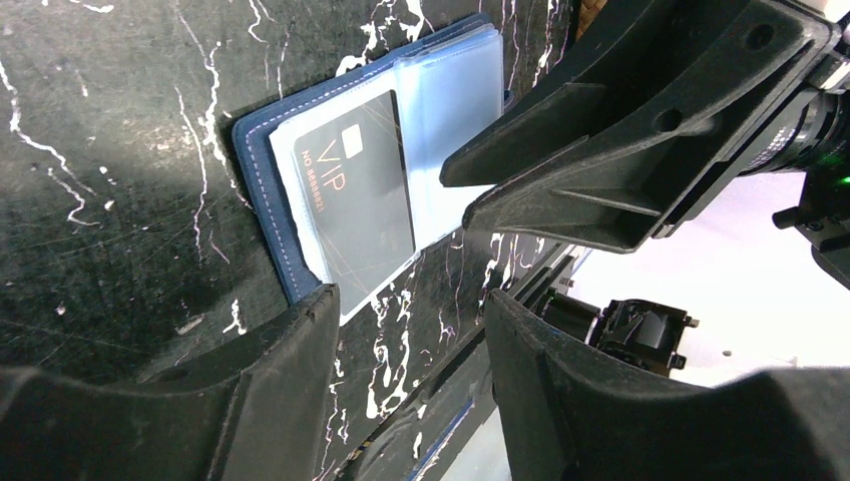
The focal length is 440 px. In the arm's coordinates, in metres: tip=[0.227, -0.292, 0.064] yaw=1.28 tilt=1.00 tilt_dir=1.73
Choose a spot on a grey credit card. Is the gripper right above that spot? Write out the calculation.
Grey credit card: at (349, 154)
Spot straight below the gripper: (323, 259)
Offset right in the image ~ 0.016 m
Offset up in the image ~ 0.038 m
Image right, in the arm's axes = (cos(yaw), sin(yaw)) = (cos(1.28), sin(1.28)) = (0.287, 0.958)
Image up, in the arm's axes = (-sin(yaw), cos(yaw)) = (-0.958, 0.287)
Move = offset right * image right + offset up * image up = 0.016 * (0.287, 0.958) + 0.038 * (-0.958, 0.287) = (-0.032, 0.026) m
New position = tip + move = (0.227, -0.292) + (-0.032, 0.026) = (0.195, -0.266) m
Distance to move = sqrt((-0.032)**2 + 0.026**2) = 0.041 m
Lined up (within 0.02 m)? 0.041 >= 0.02, so no
